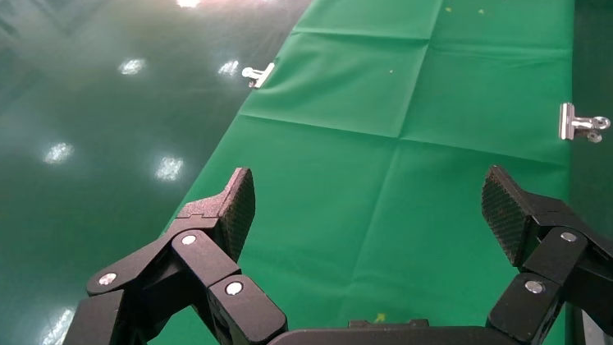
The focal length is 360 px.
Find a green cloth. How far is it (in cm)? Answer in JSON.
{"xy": [412, 94], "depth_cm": 67.1}
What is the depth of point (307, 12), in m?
0.860
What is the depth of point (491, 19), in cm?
76.9
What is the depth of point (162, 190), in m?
0.602
